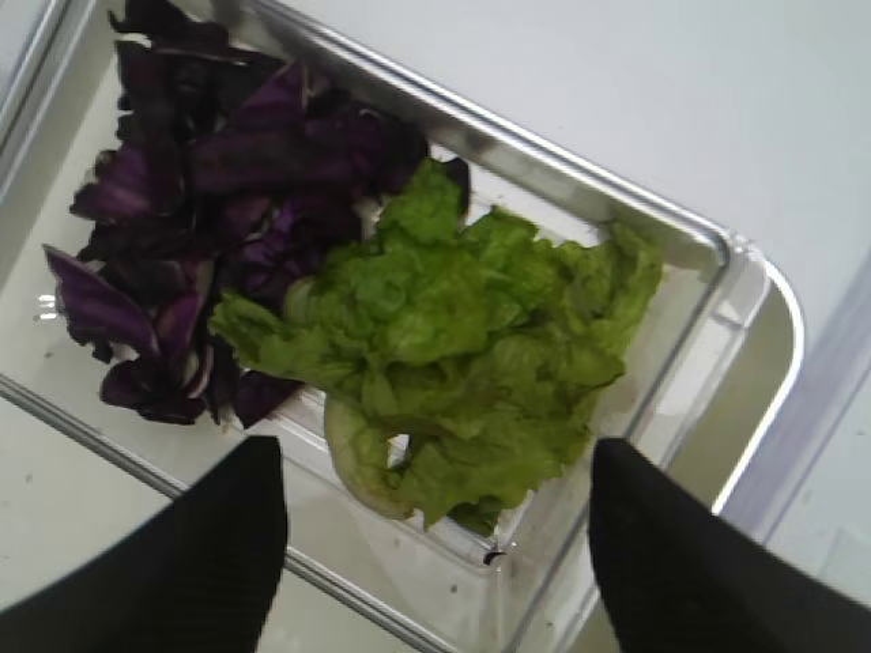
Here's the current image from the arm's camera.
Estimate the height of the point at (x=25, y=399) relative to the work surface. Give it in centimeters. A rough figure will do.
0 cm
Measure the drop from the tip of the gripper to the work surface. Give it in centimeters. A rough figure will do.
11 cm
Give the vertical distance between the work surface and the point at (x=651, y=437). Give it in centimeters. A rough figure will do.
5 cm
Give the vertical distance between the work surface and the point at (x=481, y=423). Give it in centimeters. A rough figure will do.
3 cm
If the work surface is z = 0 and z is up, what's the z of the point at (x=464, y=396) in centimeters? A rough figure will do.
3 cm
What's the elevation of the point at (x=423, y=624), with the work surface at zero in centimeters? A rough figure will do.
0 cm
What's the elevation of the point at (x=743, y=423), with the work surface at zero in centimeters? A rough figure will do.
2 cm
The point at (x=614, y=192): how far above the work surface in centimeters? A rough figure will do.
3 cm
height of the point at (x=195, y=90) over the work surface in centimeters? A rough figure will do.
2 cm
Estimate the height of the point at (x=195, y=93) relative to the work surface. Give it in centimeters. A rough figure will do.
2 cm
